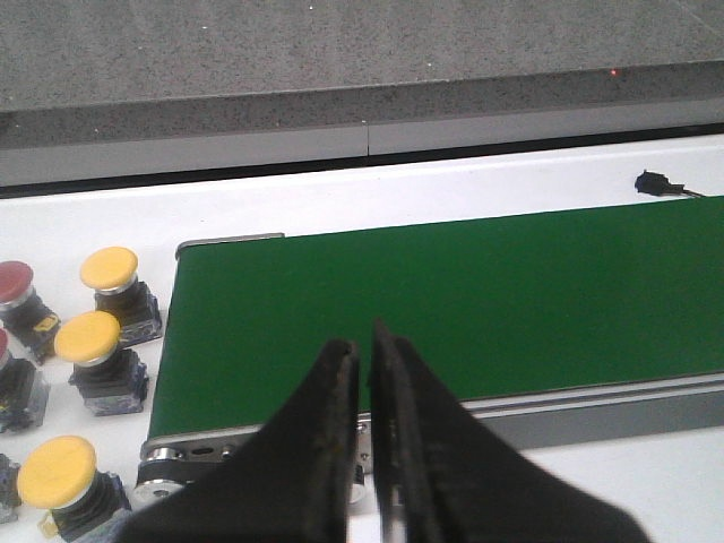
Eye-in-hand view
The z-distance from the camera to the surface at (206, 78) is 53 cm.
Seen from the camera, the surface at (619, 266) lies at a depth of 39 cm.
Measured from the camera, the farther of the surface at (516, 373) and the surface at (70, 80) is the surface at (70, 80).
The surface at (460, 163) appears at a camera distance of 59 cm.
